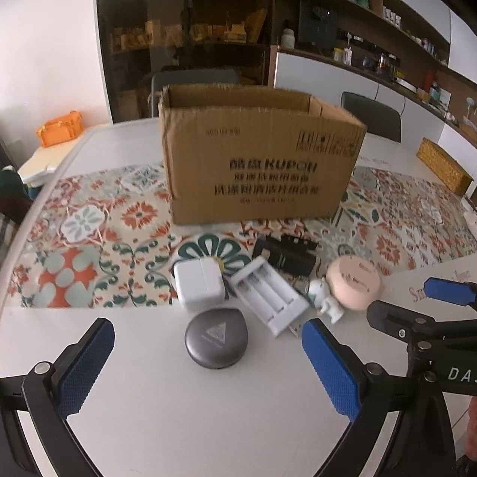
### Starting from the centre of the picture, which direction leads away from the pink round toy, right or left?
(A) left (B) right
A

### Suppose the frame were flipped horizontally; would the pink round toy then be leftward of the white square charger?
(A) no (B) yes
B

